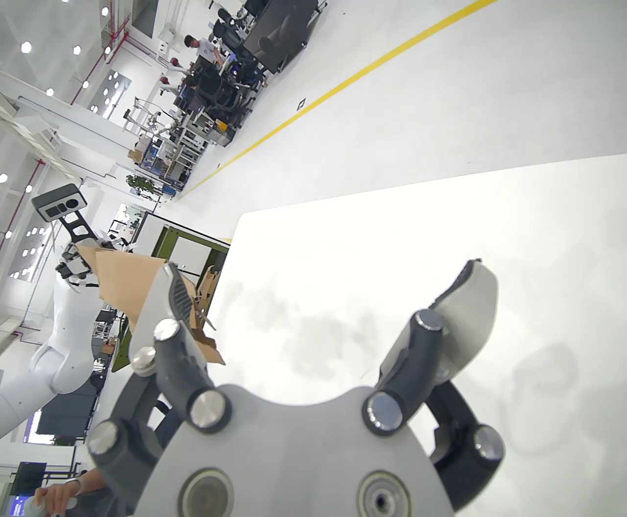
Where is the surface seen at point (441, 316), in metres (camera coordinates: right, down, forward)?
(0.045, 0.023, 0.075)

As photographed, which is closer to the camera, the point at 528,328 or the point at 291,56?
the point at 528,328

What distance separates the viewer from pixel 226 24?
116.63 inches

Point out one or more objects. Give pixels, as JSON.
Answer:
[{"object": "carton", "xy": [127, 278]}]

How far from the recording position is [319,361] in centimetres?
39.4

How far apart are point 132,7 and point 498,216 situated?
27.679 ft

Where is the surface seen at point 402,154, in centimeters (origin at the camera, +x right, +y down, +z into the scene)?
(49.8, -47.7, 117.6)

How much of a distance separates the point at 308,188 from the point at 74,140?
576.5 centimetres

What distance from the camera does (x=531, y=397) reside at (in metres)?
0.189

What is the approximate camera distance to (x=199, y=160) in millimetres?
5129

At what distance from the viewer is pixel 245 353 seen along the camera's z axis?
0.561 m

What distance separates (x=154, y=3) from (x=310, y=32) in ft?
16.798

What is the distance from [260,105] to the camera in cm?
335.4

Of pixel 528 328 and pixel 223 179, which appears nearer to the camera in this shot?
pixel 528 328

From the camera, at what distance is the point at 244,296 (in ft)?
2.144

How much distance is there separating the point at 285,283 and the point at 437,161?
0.933 meters

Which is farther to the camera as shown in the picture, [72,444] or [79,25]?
[79,25]

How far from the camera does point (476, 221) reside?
0.278 meters
